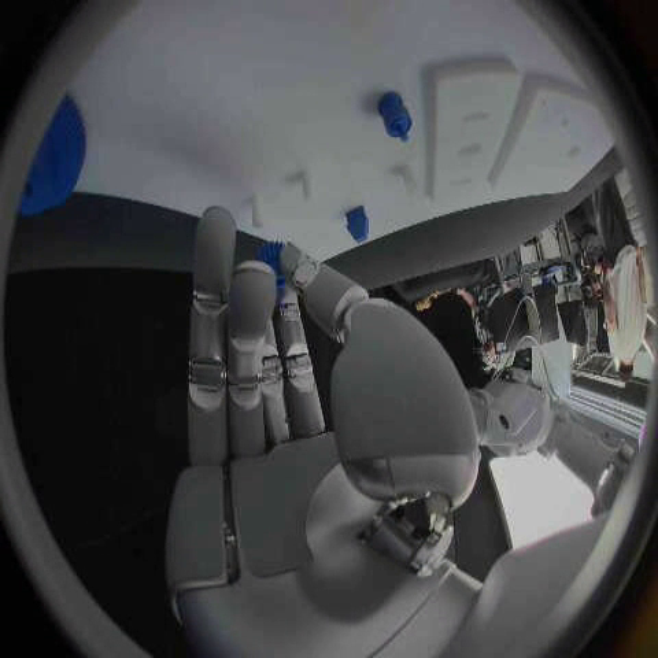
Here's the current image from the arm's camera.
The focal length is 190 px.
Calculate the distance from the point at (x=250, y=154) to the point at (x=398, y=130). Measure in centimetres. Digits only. 7.9
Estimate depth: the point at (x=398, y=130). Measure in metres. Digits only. 0.065
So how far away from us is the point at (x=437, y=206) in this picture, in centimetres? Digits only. 16.2
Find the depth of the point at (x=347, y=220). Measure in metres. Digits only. 0.161
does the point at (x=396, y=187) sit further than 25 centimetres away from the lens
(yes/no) no
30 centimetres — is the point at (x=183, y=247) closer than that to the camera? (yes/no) yes
